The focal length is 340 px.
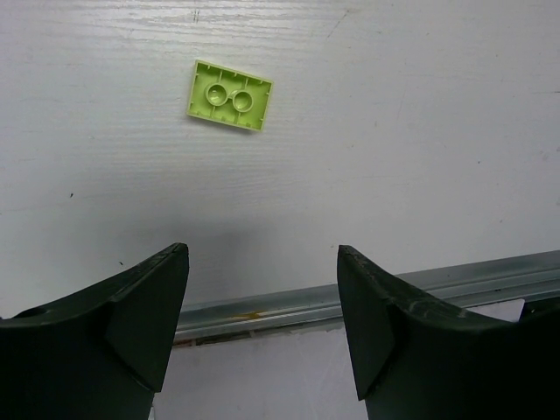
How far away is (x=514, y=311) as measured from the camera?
1.181 feet

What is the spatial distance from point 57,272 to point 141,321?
176mm

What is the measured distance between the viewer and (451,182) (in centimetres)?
29.2

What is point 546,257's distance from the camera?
0.353 meters

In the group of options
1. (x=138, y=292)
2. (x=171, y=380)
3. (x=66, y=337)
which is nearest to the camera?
(x=66, y=337)

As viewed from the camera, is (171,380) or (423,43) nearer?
(423,43)

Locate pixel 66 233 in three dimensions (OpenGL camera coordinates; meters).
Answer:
(-0.140, -0.013, -0.230)

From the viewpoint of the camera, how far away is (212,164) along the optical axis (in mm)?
239

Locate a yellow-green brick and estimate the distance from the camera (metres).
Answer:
[230,94], 0.209 metres

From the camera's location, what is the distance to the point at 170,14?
0.204m

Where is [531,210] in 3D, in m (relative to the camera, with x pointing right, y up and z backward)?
(0.247, 0.003, -0.325)

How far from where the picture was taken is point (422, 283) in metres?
0.325

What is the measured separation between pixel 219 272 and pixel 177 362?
0.086 meters

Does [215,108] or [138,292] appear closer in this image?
[138,292]

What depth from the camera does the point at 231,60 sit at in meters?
0.220

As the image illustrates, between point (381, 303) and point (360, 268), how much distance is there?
2.7 centimetres

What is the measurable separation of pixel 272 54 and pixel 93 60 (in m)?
0.110

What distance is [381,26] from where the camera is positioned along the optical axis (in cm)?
23.6
